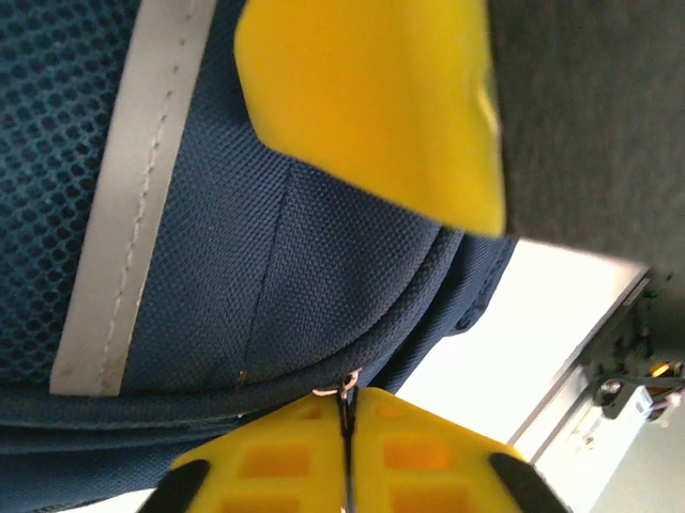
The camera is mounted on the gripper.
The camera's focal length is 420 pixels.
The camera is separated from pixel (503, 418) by 0.298 metres.
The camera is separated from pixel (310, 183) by 0.075 metres.
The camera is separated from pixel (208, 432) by 0.082 metres.
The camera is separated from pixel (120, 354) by 0.069 metres.
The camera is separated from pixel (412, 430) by 0.072 metres.
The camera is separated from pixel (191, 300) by 0.071 metres.
